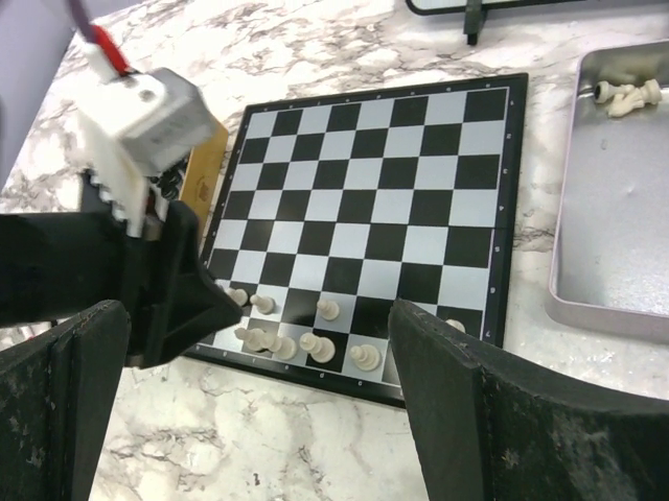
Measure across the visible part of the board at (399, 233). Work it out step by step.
Real size ≈ 27.5 cm
Endpoints: (214, 217), (511, 244)
Apparent size = √((511 - 214)² + (244 - 217)²) = 298 px
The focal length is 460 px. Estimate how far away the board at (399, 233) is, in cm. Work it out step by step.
Depth = focal length · real size / apparent size = 460 · 27.5 / 298 = 42.4 cm
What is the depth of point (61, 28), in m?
0.869
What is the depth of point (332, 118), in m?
0.448
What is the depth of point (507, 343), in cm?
32.0
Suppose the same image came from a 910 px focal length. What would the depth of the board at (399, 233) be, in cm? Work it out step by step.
Depth = focal length · real size / apparent size = 910 · 27.5 / 298 = 84.0 cm
